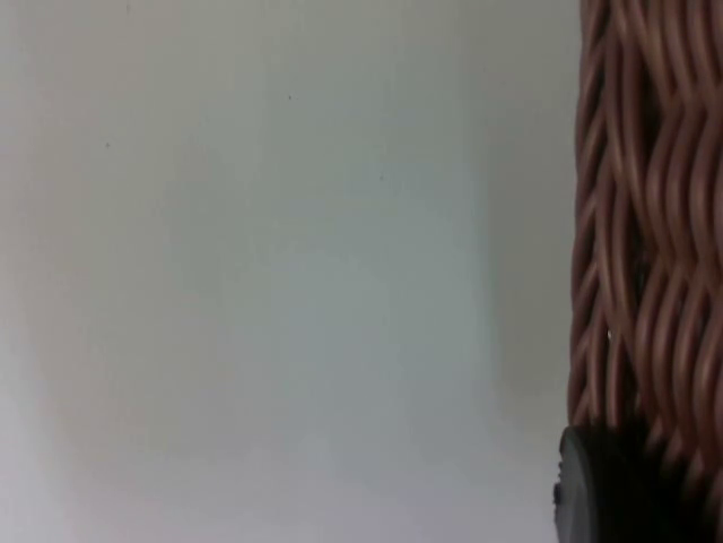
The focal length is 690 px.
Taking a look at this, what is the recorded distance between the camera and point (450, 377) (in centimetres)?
27.8

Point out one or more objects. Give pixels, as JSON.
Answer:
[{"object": "woven wall", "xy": [650, 226]}]

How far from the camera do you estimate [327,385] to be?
258 millimetres

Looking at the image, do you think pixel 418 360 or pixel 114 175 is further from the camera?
pixel 418 360

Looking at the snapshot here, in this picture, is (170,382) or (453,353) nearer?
(170,382)

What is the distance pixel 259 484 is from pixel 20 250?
114 millimetres

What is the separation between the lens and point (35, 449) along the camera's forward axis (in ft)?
0.731

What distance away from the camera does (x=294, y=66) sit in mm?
234

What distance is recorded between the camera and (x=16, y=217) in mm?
210

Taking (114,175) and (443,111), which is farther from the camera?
(443,111)

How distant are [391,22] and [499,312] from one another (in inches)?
4.70

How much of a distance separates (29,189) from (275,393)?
0.104 meters

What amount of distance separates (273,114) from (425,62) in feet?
0.197

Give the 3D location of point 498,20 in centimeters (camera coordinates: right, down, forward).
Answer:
(4.9, -9.7, 25.9)

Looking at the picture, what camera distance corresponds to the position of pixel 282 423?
10.00 inches

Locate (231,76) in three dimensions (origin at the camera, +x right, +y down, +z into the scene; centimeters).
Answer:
(-4.4, -6.8, 22.7)

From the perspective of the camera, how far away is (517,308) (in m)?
0.285

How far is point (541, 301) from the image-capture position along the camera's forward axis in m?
0.289
